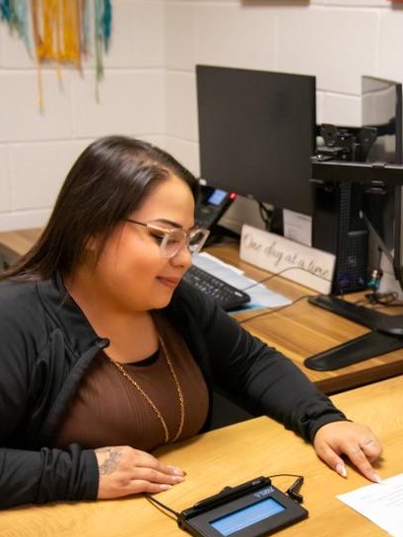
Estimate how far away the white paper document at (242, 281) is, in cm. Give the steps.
Edges: (197, 255), (283, 306)
Actual size ~ 29.4 cm
Size in pixels = sqrt((283 - 197)**2 + (306 - 255)**2) = 100 px
Focal length ~ 850 px
Depth = focal length * actual size / size in pixels = 850 * 29.4 / 100 = 249.9 cm
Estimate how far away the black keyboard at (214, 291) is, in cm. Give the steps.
Edges: (185, 275), (245, 307)
Actual size ~ 18.7 cm
Size in pixels = sqrt((245 - 185)**2 + (307 - 275)**2) = 68 px
Depth = focal length * actual size / size in pixels = 850 * 18.7 / 68 = 233.8 cm
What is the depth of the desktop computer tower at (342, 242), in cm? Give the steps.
Edges: (330, 181), (344, 294)
Actual size ~ 31.8 cm
Size in pixels = sqrt((344 - 330)**2 + (294 - 181)**2) = 114 px
Depth = focal length * actual size / size in pixels = 850 * 31.8 / 114 = 237.1 cm
